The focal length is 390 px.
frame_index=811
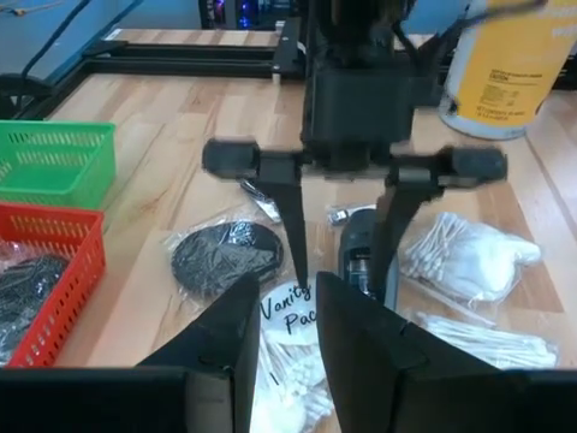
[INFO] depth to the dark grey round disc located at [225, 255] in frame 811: 33.6 cm.
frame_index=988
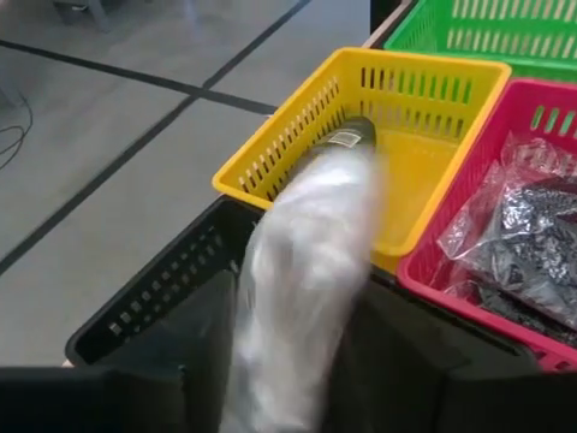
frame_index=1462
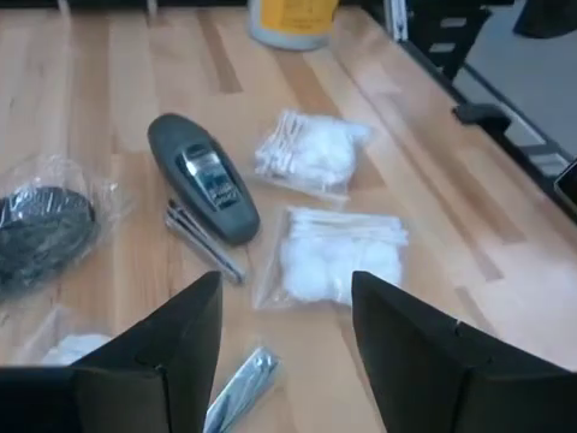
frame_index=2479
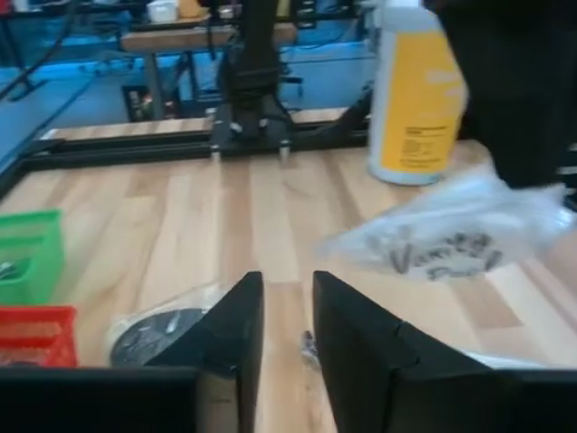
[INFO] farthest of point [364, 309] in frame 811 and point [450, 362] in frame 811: Point [364, 309] in frame 811.
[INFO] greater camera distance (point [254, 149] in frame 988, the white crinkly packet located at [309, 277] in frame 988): Point [254, 149] in frame 988.
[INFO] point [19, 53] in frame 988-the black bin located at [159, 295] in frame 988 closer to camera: The black bin located at [159, 295] in frame 988.
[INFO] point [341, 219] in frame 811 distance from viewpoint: 37.8 cm.
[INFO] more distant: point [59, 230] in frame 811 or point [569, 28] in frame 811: Point [569, 28] in frame 811.
